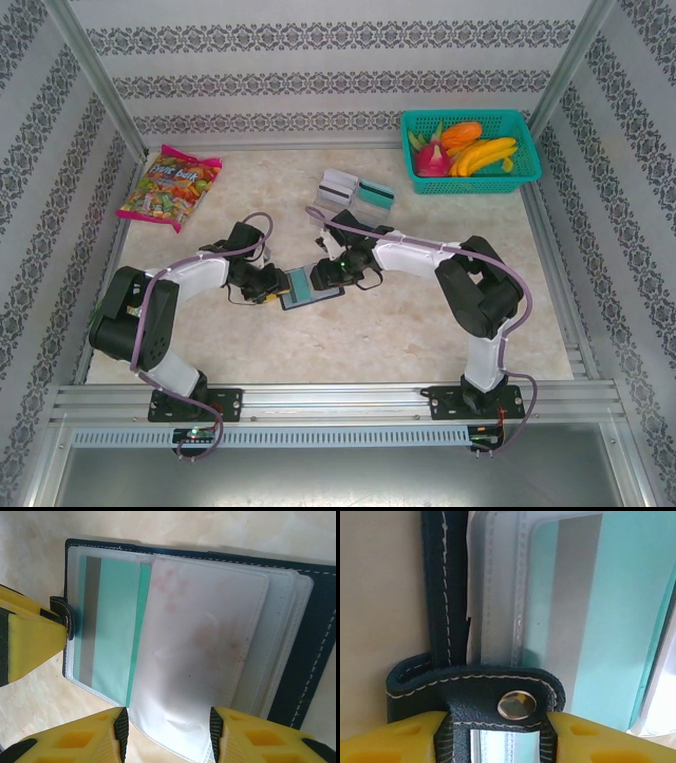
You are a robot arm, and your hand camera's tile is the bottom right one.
Measured left/right from the fingertips, the card holder near (x=434, y=555) sits 0.5 in left.
From the hand camera's perspective, the card holder near (x=434, y=555) is offset from the gripper centerline by 1.8 in up.
